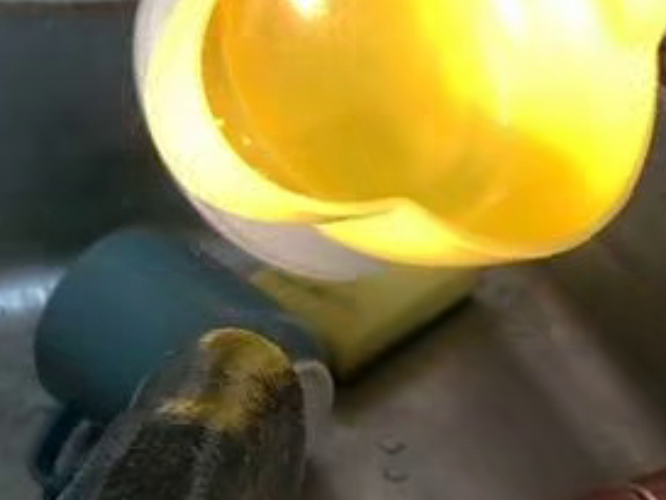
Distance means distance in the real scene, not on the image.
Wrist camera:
straight-line distance the point at (469, 313) to the point at (296, 93) - 0.250 metres
the point at (469, 313) depth estimate - 0.466 metres
the point at (181, 401) depth value - 0.084 metres
